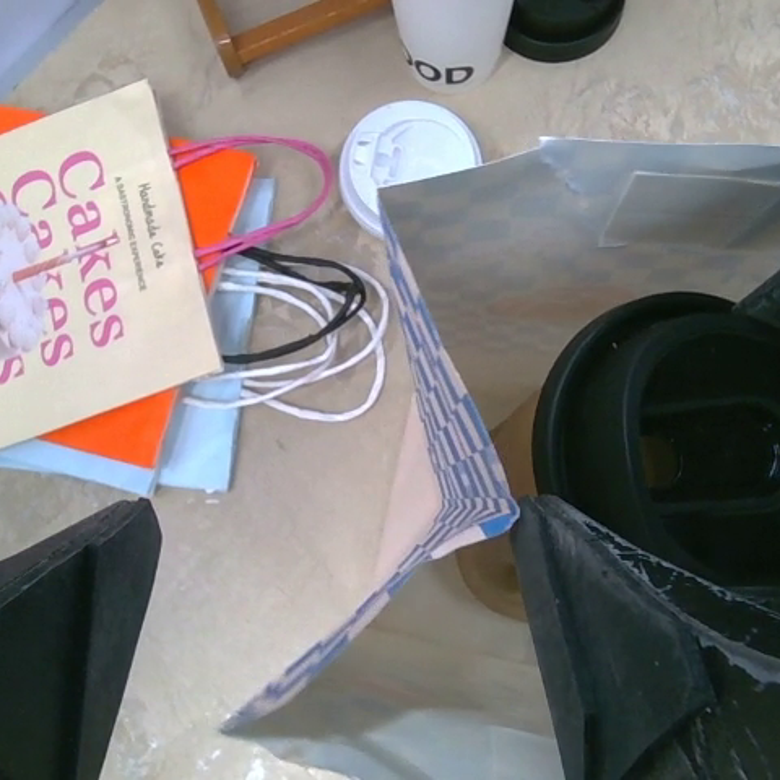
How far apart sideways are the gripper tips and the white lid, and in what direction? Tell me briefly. Roughly 2.9 cm to the right.
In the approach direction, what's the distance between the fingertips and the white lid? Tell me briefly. Close to 32.2 cm.
